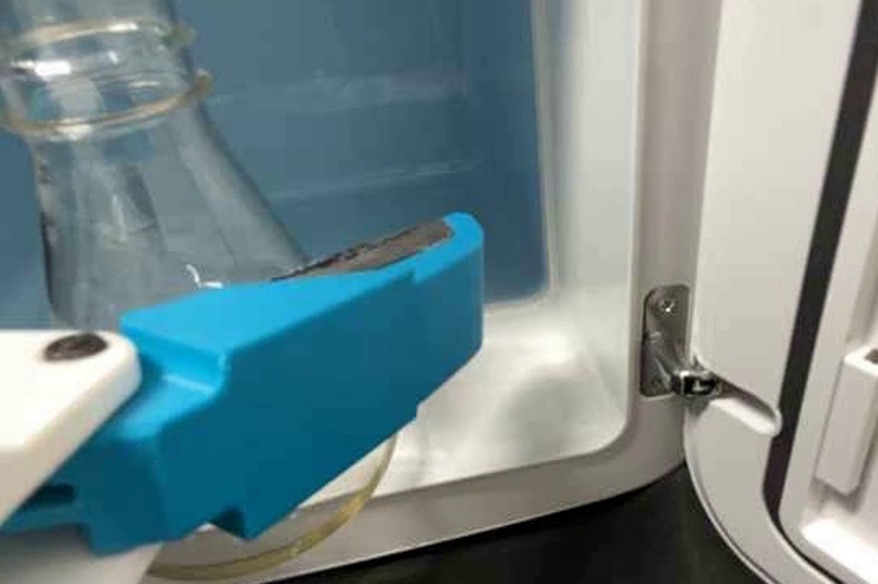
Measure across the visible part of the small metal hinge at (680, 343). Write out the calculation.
Real size ≈ 2.8 cm
Opposite edges: (680, 284), (680, 395)
Size in pixels = 395 - 284 = 111 px
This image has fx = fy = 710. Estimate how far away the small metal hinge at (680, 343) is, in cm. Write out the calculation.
Distance = focal length × real size / size in pixels = 710 × 2.8 / 111 = 17.9 cm
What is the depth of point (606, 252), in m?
0.192
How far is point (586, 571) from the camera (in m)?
0.202
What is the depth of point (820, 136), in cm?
12.7
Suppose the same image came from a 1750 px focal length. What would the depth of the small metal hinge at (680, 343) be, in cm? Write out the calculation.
Distance = focal length × real size / size in pixels = 1750 × 2.8 / 111 = 44.1 cm
